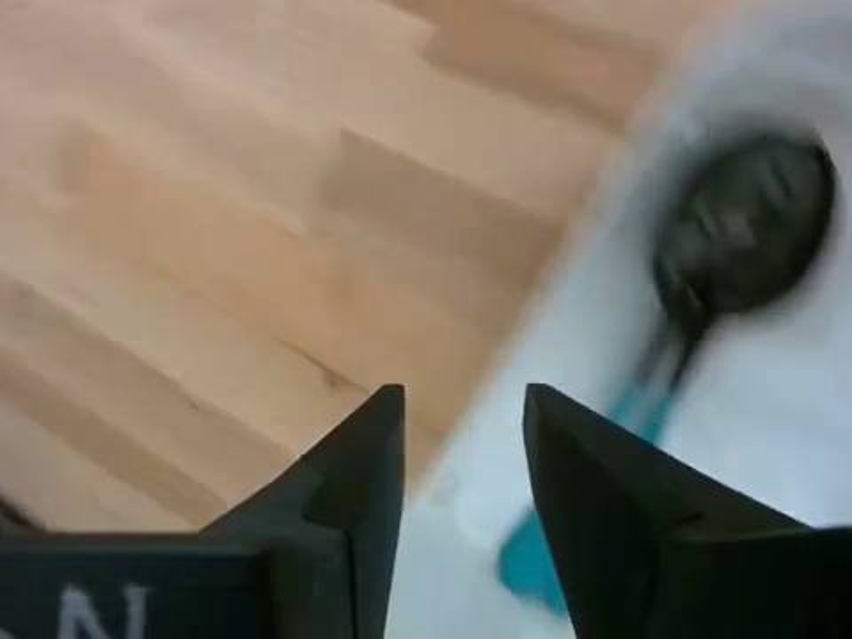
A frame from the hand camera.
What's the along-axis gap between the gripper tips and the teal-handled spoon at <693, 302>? 6.9 cm from the fingertips.
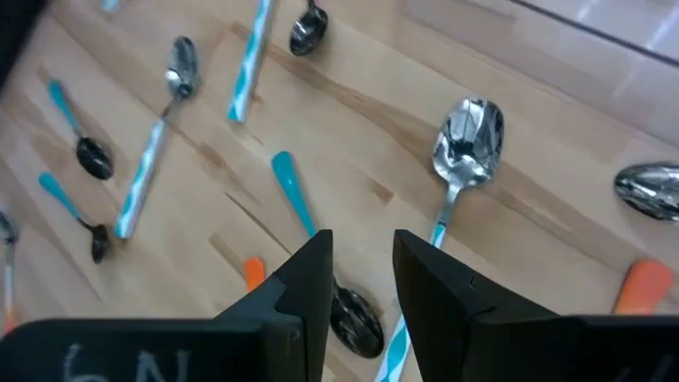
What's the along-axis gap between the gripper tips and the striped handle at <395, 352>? 7.8 cm from the fingertips.
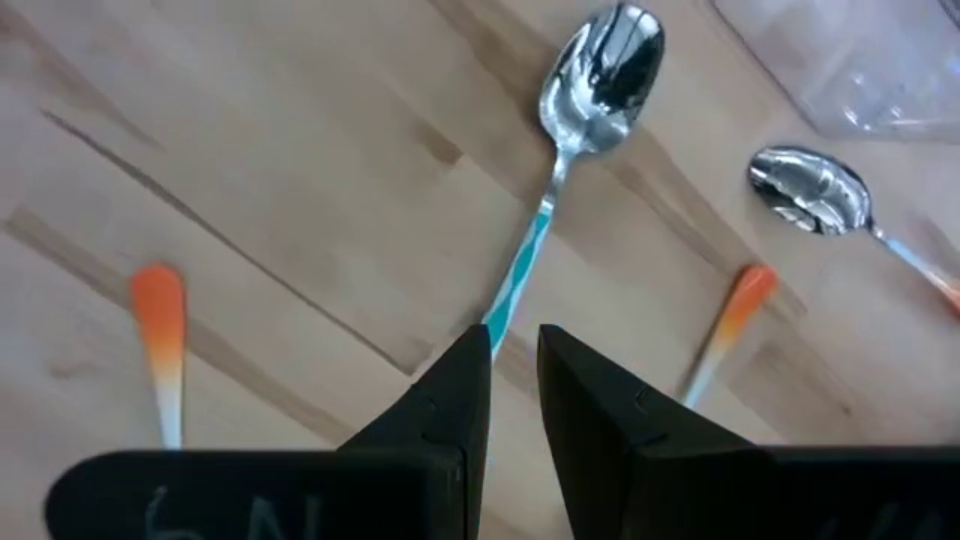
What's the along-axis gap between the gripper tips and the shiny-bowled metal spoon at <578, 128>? 10.3 cm from the fingertips.
